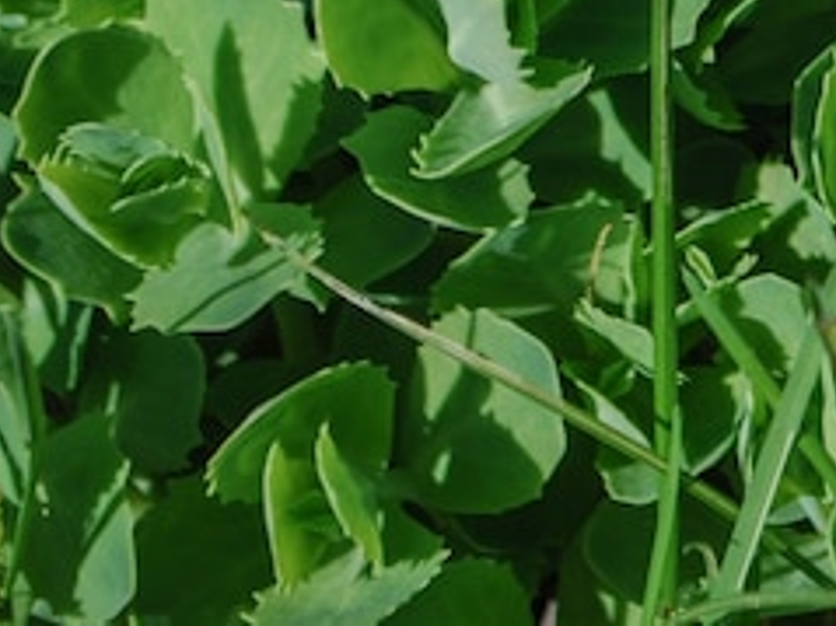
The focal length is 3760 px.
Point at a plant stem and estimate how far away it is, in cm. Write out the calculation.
Pixel: (501, 379)
Edges: (260, 232), (739, 512)
Apparent size = √((739 − 260)² + (512 − 232)²) = 555 px
Physical size ≈ 8.4 cm
Depth = focal length × physical size / apparent size = 3760 × 8.4 / 555 = 56.9 cm
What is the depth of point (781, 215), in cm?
62.2
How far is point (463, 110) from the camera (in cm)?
60.3
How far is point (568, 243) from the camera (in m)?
0.60
